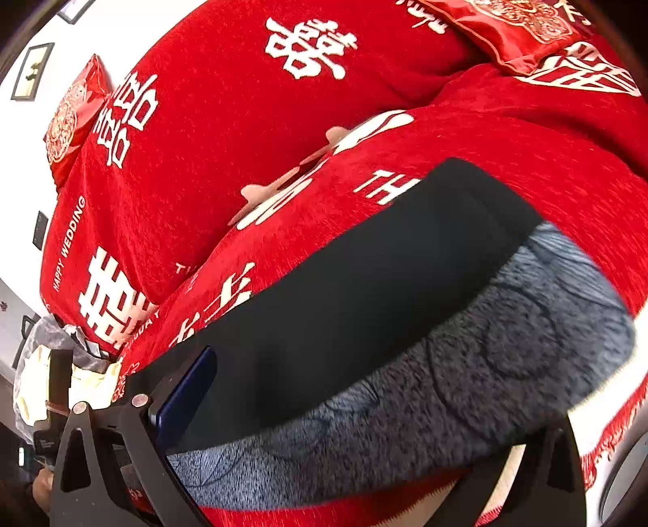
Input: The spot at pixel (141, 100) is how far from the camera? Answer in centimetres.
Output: 33.9
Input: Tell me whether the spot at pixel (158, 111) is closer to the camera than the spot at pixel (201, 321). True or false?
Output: False.
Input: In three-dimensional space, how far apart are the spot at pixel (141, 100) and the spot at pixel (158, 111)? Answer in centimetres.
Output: 6.7
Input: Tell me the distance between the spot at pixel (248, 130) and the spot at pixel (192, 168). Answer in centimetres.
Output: 13.6
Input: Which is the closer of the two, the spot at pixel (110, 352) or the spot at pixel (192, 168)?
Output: spot at pixel (192, 168)
